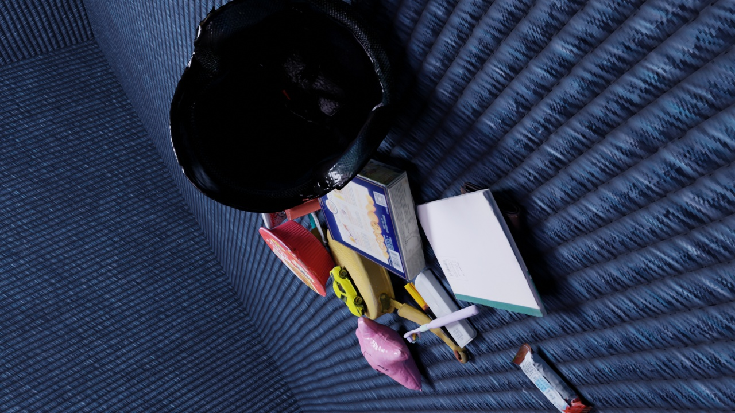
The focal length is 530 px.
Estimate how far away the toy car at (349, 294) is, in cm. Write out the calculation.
Opposite edges: (333, 268), (360, 316)
Real span ≈ 10.3 cm
Span in pixels = √((360 - 333)² + (316 - 268)²) = 55 px
Distance = focal length × real span / span in pixels = 530 × 10.3 / 55 = 99.3 cm
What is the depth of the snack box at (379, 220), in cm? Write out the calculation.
Opposite edges: (374, 160), (403, 278)
Real span ≈ 18.3 cm
Span in pixels = √((403 - 374)² + (278 - 160)²) = 122 px
Distance = focal length × real span / span in pixels = 530 × 18.3 / 122 = 79.5 cm
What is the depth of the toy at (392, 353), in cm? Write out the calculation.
Opposite edges: (359, 317), (420, 389)
Real span ≈ 18.3 cm
Span in pixels = √((420 - 359)² + (389 - 317)²) = 94 px
Distance = focal length × real span / span in pixels = 530 × 18.3 / 94 = 103.2 cm
